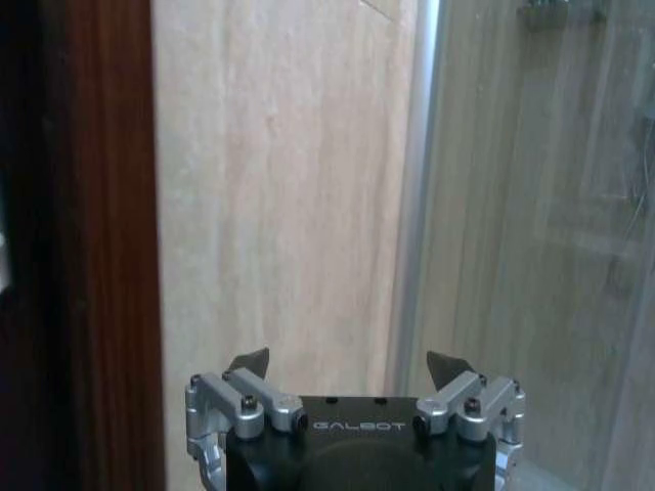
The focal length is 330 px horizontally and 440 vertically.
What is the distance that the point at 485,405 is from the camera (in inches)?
5.00

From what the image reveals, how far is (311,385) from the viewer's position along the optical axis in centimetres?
54.1

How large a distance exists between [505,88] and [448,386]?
1.802ft

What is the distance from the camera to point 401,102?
0.618 m

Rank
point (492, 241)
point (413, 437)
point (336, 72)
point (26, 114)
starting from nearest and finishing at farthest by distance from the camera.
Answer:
point (413, 437)
point (26, 114)
point (336, 72)
point (492, 241)

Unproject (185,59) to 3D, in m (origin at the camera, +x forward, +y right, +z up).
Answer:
(0.325, -0.143, 0.140)

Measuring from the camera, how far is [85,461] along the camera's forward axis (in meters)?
0.323

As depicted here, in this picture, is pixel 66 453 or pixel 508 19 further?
pixel 508 19

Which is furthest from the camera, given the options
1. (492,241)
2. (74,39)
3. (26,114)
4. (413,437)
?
(492,241)

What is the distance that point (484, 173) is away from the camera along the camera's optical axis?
0.588 meters

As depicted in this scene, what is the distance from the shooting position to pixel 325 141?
485mm

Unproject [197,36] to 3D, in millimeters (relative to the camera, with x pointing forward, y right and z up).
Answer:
(329, -133, 159)

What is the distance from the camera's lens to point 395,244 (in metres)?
0.666

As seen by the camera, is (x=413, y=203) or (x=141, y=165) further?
(x=413, y=203)

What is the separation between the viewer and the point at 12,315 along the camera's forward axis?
325mm

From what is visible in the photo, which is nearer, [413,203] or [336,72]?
[336,72]

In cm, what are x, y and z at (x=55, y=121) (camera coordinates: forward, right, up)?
(28.5, -23.7, 8.3)

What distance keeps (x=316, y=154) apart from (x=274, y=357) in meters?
0.224

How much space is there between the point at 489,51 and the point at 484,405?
0.581m

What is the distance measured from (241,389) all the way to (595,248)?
1.869 feet

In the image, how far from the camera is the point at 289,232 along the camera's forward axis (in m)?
0.458

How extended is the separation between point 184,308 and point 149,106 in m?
0.158

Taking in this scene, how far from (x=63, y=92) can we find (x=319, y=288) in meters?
0.351
